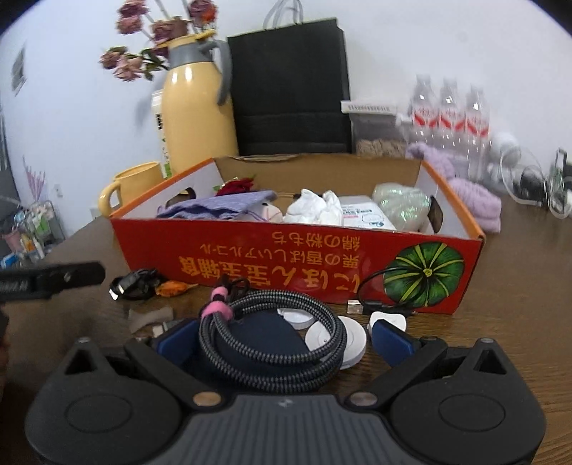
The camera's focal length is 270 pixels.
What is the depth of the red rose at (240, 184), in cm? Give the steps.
Actual span ≈ 5.1 cm
Opposite edges: (220, 187), (254, 183)
Span in the image = √((254 − 220)² + (187 − 183)²) = 34 px
Distance = focal length × actual span / span in the image = 270 × 5.1 / 34 = 40.5 cm
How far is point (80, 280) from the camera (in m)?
0.151
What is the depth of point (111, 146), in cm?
83.1
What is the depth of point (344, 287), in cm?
19.4
